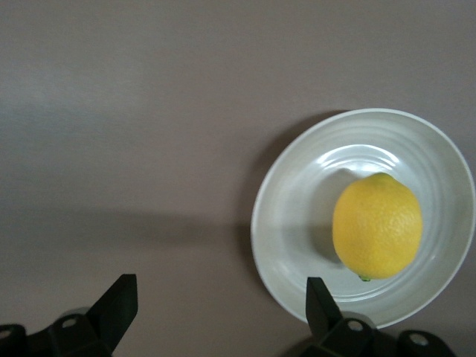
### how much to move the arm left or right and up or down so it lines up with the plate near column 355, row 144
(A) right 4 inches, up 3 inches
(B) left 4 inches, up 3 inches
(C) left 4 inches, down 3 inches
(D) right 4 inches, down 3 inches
(A)

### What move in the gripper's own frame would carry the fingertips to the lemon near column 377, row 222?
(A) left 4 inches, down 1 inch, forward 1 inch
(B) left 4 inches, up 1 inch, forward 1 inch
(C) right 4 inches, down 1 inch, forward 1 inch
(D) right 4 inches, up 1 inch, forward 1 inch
(D)

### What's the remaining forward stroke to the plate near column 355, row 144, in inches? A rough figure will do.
4 inches

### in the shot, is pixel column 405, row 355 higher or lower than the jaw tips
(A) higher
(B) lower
(B)

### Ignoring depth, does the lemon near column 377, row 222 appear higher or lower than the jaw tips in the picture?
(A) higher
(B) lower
(A)

